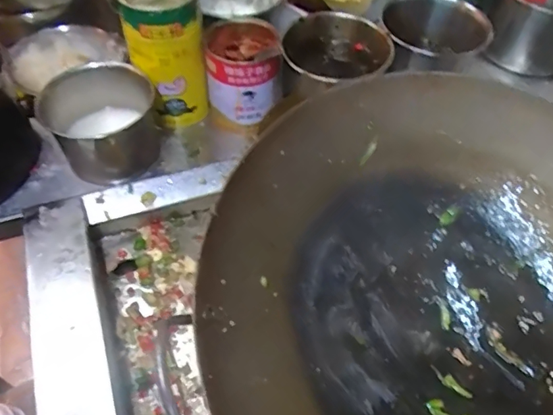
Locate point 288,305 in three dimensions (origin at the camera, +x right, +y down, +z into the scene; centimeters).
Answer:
(1.2, 9.7, 48.0)

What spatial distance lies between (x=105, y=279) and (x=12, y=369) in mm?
694

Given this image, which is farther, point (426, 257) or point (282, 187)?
point (426, 257)

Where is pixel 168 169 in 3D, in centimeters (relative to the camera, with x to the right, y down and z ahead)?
(-14.9, -5.2, 66.8)

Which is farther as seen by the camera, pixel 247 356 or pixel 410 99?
pixel 410 99

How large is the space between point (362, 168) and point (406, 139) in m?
0.060

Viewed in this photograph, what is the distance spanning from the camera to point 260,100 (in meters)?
0.650

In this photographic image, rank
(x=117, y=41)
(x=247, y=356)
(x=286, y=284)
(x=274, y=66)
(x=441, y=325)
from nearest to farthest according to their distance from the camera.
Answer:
1. (x=247, y=356)
2. (x=286, y=284)
3. (x=441, y=325)
4. (x=274, y=66)
5. (x=117, y=41)

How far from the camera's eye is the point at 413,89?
1.715ft

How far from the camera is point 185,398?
1.688 feet

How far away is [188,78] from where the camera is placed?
636 millimetres

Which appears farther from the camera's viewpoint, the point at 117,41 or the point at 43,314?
the point at 117,41

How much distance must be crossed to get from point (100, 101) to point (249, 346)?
425 mm

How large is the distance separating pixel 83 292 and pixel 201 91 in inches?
12.00

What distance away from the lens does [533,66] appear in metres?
0.744

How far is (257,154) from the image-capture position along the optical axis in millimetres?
463

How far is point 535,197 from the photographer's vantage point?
1.785 ft

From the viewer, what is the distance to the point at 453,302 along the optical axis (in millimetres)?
556

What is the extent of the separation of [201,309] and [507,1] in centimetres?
65.7

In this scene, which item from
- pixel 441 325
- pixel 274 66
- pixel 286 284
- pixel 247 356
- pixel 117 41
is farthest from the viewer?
pixel 117 41

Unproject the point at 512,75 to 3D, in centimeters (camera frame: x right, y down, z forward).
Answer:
(36.9, -20.6, 75.4)

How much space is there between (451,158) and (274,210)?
8.61 inches

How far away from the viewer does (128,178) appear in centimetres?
64.9
